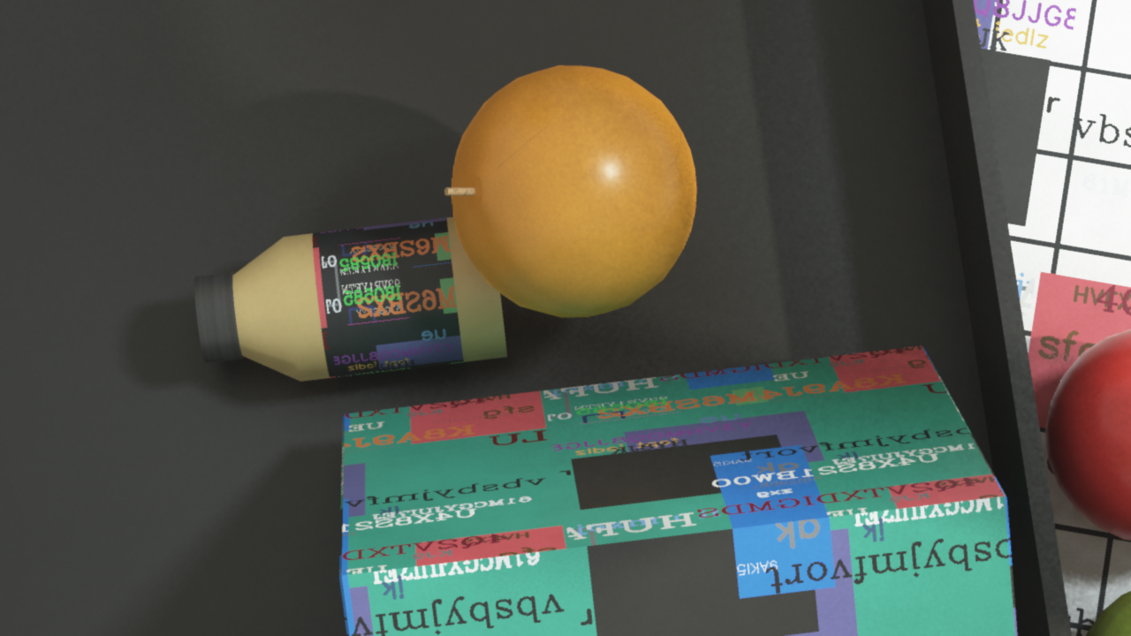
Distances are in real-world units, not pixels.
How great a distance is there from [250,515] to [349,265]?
0.098 meters

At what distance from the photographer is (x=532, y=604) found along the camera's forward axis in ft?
3.435

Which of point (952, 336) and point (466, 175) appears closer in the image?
point (466, 175)

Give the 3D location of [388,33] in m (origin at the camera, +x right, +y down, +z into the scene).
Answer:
(-0.063, -0.102, 1.262)

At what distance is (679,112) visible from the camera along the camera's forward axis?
1.255 meters

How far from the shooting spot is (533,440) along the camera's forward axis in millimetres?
1147

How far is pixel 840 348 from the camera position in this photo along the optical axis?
123.4 cm

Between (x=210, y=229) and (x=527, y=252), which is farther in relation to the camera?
(x=210, y=229)

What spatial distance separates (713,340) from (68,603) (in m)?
0.242

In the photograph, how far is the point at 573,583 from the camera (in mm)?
1046

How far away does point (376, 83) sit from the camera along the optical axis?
125.8cm

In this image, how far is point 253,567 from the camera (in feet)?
3.993

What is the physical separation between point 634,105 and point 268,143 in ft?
0.556

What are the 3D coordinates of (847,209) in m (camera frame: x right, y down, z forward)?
(0.100, -0.038, 1.246)

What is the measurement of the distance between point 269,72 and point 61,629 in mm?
211

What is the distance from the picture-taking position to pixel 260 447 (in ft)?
4.025

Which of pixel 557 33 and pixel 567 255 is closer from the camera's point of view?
pixel 567 255
